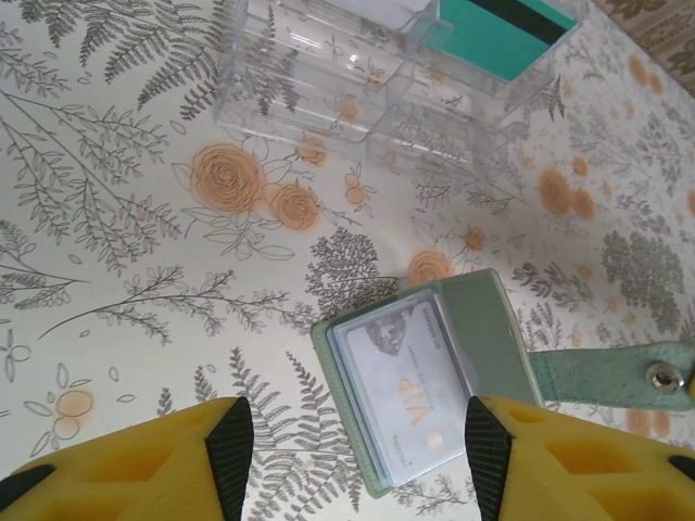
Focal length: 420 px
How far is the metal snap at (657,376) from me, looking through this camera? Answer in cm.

14.1 cm

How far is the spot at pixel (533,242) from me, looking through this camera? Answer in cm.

35.2 cm

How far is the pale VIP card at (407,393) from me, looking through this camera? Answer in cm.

23.9 cm

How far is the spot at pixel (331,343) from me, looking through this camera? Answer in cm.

23.8 cm

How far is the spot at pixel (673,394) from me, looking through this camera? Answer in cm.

13.5 cm

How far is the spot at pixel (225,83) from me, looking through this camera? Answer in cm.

24.1 cm

